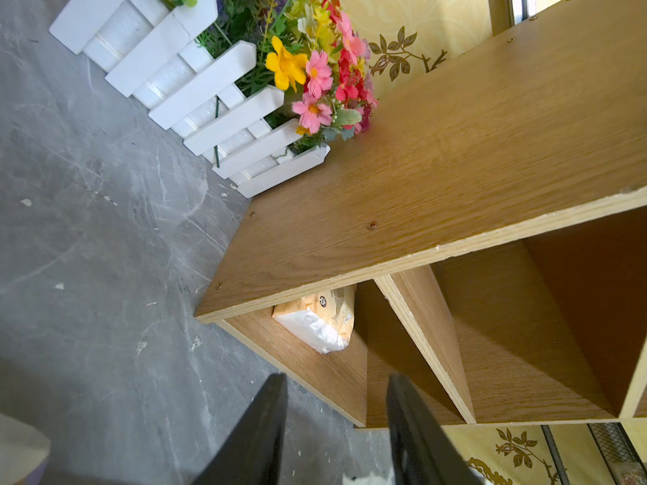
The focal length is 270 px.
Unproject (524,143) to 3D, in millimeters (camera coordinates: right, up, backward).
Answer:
(129, 59, -167)

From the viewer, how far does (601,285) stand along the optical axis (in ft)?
0.780

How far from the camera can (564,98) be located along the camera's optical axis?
171mm

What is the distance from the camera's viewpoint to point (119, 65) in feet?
0.709

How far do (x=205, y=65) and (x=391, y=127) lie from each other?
0.574ft

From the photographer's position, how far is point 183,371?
8.65 inches

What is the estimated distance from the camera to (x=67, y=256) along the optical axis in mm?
176

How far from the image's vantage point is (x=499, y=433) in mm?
678

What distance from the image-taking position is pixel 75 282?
176 mm

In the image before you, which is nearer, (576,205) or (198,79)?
(576,205)

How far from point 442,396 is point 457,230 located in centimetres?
31.6

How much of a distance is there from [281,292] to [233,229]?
0.136 meters

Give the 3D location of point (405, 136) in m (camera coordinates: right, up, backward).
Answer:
(0.077, 0.093, -0.248)

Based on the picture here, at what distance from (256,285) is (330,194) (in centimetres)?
10.1

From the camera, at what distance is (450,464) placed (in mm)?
57

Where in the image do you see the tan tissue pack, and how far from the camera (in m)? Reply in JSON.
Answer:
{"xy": [317, 319], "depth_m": 0.281}

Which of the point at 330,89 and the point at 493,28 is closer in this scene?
the point at 330,89

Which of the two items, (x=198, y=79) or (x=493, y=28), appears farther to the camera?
(x=493, y=28)
